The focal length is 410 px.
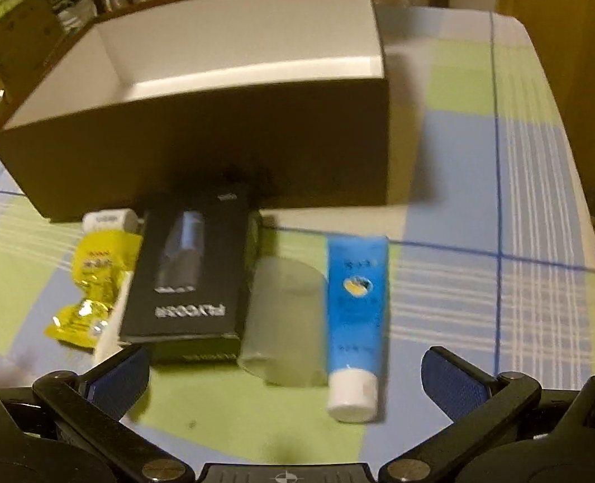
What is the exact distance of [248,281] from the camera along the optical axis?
0.263 meters

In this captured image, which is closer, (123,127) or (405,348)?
(405,348)

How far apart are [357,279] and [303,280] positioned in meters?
0.040

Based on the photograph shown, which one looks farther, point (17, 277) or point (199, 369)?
point (17, 277)

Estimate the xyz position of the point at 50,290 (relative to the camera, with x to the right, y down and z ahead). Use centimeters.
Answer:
(-21.9, 4.3, 32.4)

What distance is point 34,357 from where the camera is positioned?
28.2 cm

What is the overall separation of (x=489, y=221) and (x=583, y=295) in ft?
0.312

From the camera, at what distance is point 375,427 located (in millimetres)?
226

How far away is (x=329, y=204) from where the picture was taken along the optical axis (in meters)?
0.328

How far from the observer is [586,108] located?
591 millimetres

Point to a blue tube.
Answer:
(357, 311)

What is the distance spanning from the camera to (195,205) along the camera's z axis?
29.8 centimetres

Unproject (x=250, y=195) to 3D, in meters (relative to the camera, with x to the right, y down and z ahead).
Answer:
(-0.034, -0.033, 0.301)

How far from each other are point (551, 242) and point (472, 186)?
0.082m

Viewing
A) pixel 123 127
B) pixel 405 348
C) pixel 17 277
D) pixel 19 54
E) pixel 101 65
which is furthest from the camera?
pixel 19 54

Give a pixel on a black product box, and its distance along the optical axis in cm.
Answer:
(189, 277), 25.8 cm

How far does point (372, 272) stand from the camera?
285mm

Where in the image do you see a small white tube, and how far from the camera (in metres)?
(109, 220), 0.331 metres

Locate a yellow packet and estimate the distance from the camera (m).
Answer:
(99, 277), 0.300 m

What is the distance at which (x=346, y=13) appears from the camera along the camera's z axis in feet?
1.382

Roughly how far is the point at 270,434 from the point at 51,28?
1.547 metres
